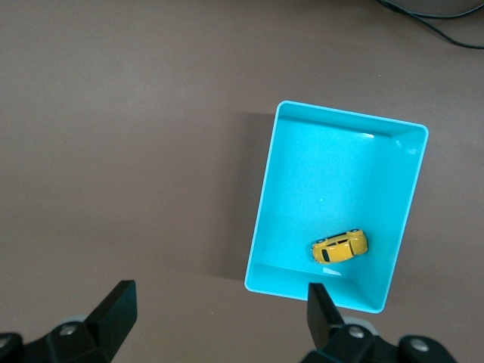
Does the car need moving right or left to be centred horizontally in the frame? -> Left.
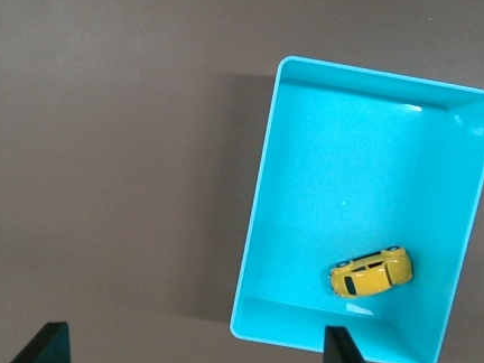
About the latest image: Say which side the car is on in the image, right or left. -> Right.
